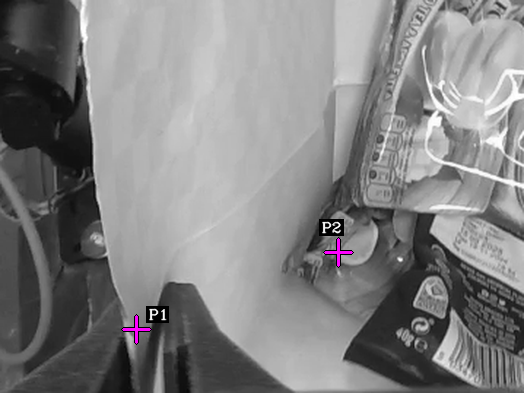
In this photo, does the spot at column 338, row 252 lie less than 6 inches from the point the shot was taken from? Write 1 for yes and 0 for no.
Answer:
0
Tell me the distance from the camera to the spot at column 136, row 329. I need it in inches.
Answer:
Around 4.2 inches.
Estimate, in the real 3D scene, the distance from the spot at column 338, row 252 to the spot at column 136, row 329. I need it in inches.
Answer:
Around 7.2 inches.
